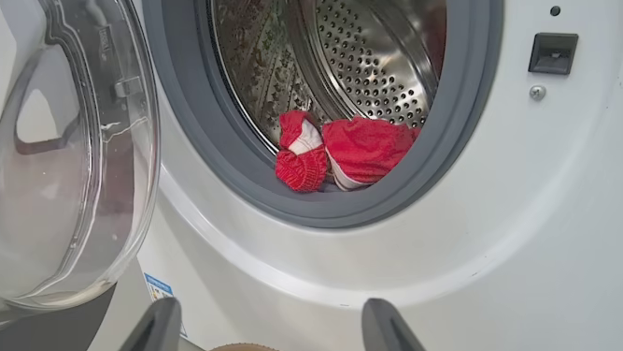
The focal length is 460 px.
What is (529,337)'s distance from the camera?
13.12 inches

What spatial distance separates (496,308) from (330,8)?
0.481 m

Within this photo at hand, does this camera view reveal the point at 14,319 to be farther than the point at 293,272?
No

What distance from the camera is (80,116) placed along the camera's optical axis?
0.927ft

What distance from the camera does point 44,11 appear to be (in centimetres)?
25.9

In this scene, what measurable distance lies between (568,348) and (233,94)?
0.396 m

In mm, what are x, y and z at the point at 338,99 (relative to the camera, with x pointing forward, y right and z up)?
(693, 37, 107)

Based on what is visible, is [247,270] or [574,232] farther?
[247,270]

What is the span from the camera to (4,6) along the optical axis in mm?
233

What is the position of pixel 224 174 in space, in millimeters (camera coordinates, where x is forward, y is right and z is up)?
(482, -92, 1)

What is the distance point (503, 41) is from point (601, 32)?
0.158ft

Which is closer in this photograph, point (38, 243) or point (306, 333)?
point (38, 243)

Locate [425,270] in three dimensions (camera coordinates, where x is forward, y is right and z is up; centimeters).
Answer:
(37.9, 9.2, -7.8)

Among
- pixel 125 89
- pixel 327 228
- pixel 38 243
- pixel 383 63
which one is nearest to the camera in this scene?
pixel 38 243

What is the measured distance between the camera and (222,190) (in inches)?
19.53

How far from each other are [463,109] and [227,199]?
0.892 feet

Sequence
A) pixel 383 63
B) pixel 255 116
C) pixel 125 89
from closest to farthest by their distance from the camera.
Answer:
pixel 125 89
pixel 255 116
pixel 383 63

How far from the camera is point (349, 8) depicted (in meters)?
0.672

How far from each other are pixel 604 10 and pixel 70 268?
0.326 m

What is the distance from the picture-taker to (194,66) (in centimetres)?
48.6

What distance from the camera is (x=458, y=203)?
34.6 centimetres

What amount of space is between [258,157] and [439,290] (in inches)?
9.35

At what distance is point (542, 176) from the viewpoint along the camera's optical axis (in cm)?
30.2
